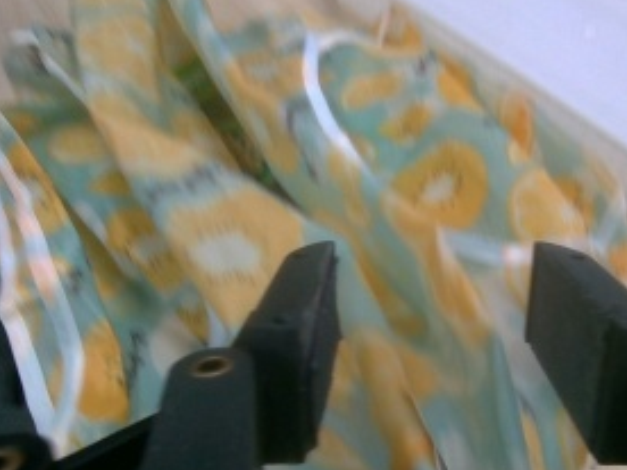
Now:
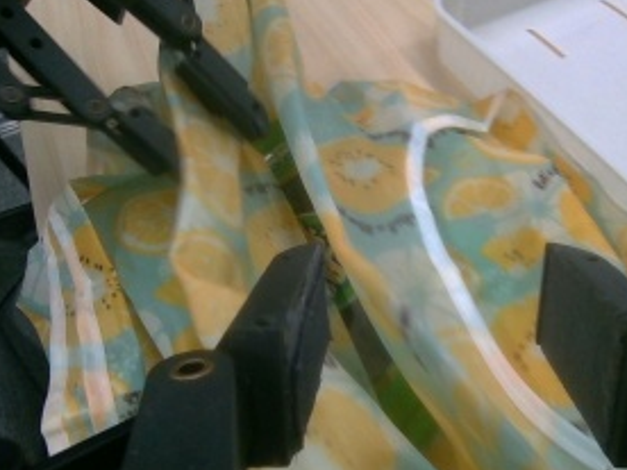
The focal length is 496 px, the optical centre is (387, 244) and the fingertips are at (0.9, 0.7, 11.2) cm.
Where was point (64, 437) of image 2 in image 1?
[20, 320]
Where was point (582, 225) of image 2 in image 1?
[458, 97]
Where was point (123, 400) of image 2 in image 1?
[67, 277]
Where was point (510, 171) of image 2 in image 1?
[394, 64]
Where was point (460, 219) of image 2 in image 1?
[356, 109]
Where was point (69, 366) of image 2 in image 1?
[16, 264]
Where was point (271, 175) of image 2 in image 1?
[190, 95]
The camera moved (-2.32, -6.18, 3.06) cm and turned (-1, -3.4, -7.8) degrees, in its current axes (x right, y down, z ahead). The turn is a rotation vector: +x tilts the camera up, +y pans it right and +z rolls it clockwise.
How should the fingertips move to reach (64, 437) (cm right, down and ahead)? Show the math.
Same point in image 1: (20, 320)
Lens distortion: small
With the camera's turn undone = (20, 320) rotated by (1, 3.4, 7.8) degrees = (58, 262)
Disparity in y = 262 - 437 = -175 px
Pixels from centre = 262 - 244 = 18 px
Depth = (focal length * move down - pixels from centre * move ahead) / disparity = (496 * (-6.18) - 18 * 3.06) / (-175) = (-3065.28 - 55.08) / (-175) = -3120.36 / (-175) = 17.8 cm
Right of the camera = (x - centre x) * depth / focal length = (64 - 387) * 17.8 / 496 = -11.6 cm
Down from the camera = (y - centre y) * depth / focal length = (437 - 244) * 17.8 / 496 = 6.9 cm
From the fingertips = (right, down, depth) - fingertips = (-11.6, 6.9, 17.8) - (0.9, 0.7, 11.2) = (-12.5, 6.2, 6.6) cm
Between the fingers? no
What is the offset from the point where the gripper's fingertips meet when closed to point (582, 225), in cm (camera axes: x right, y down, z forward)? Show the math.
Same point in image 1: (458, 97)
Lens distortion: small
With the camera's turn undone = (458, 97) rotated by (1, 3.4, 7.8) degrees = (509, 99)
Disparity in y = 99 - 225 = -126 px
Pixels from centre = 99 - 244 = -145 px
Depth = (focal length * move down - pixels from centre * move ahead) / disparity = (496 * (-6.18) - (-145) * 3.06) / (-126) = (-3065.28 - (-443.7)) / (-126) = -2621.58 / (-126) = 20.8 cm
Right of the camera = (x - centre x) * depth / focal length = (582 - 387) * 20.8 / 496 = 8.2 cm
Down from the camera = (y - centre y) * depth / focal length = (225 - 244) * 20.8 / 496 = -0.8 cm
From the fingertips = (right, down, depth) - fingertips = (8.2, -0.8, 20.8) - (0.9, 0.7, 11.2) = (7.3, -1.5, 9.6) cm
Between the fingers? no
